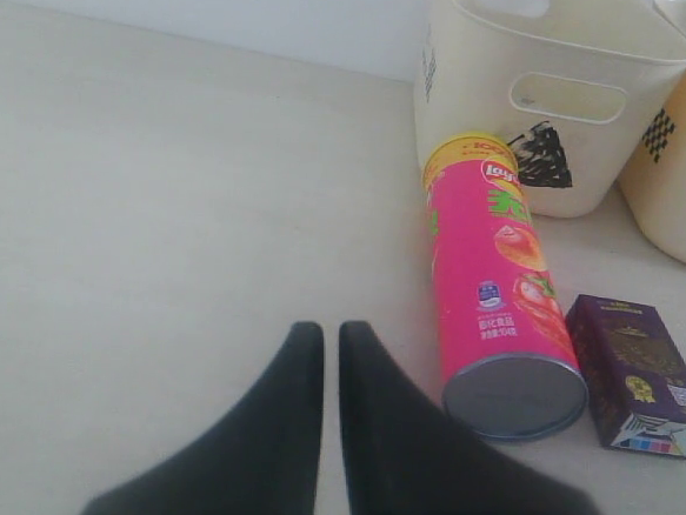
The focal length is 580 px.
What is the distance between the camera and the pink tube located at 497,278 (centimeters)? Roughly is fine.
31
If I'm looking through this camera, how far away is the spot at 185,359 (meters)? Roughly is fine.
0.31
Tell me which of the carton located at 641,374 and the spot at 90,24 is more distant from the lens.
spot at 90,24
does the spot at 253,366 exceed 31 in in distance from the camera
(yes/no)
No
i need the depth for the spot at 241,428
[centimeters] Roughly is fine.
7
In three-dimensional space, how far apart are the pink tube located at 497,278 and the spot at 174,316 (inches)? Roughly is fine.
7
